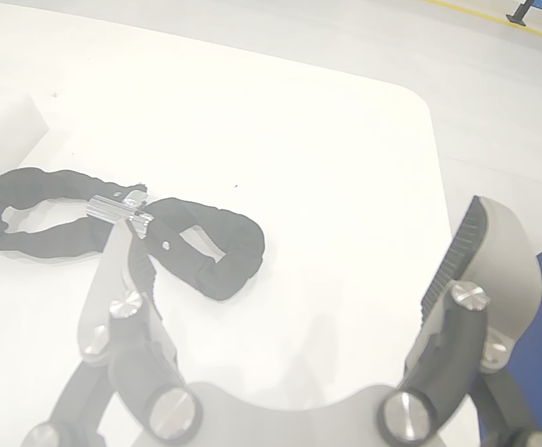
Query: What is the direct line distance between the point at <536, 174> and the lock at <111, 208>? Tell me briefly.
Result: Somewhere around 1.66 meters.
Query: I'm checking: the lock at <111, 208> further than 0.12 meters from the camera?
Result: yes
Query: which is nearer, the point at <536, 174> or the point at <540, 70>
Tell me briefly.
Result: The point at <536, 174> is nearer.
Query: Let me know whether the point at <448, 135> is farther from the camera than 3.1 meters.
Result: no
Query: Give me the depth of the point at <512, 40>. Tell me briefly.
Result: I'd say 2.01 meters.
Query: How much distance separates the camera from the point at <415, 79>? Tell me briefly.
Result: Looks like 1.60 meters.
